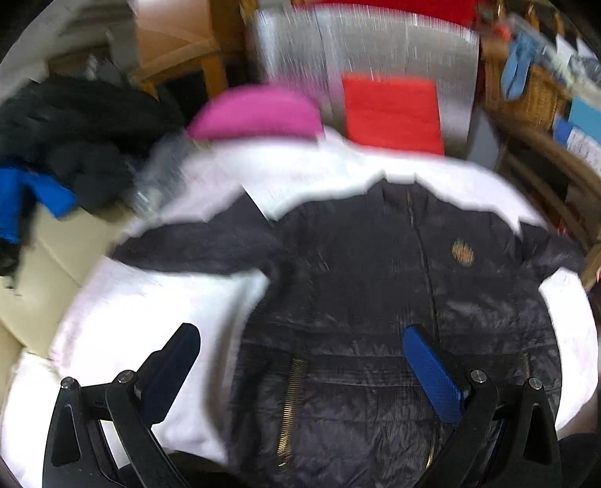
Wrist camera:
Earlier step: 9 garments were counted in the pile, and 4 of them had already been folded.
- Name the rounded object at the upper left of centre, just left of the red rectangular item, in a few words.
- A magenta cushion or pillow
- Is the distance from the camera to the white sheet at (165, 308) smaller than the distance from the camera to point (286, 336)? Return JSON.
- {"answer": false}
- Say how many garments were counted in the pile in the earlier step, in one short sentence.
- There were 9 garments counted in the pile.
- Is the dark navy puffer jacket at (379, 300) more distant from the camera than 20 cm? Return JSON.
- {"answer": true}
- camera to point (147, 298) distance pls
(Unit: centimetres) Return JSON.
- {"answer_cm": 36.0}
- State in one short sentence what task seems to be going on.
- A jacket laid out on a bed seems about to be folded or handled with the grippers.
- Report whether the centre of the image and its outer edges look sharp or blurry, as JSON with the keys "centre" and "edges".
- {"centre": "sharp", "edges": "blurry"}
